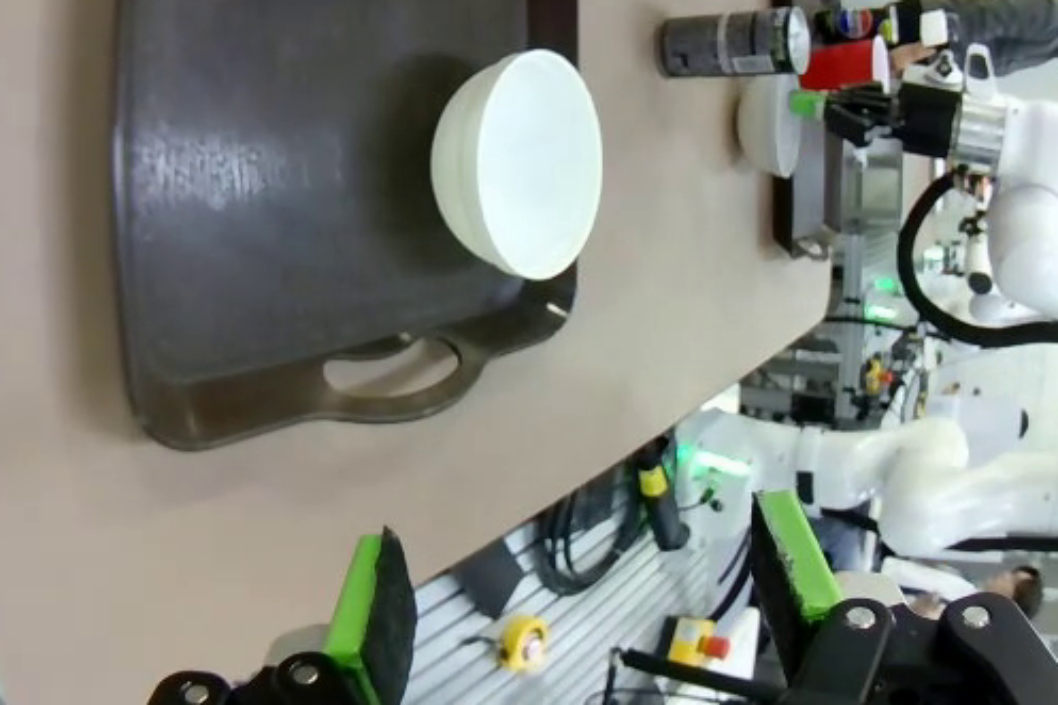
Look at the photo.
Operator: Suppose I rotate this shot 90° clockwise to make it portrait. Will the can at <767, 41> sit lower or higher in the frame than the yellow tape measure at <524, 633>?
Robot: Lower
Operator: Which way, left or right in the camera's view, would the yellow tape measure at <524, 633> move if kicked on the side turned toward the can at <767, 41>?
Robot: Left
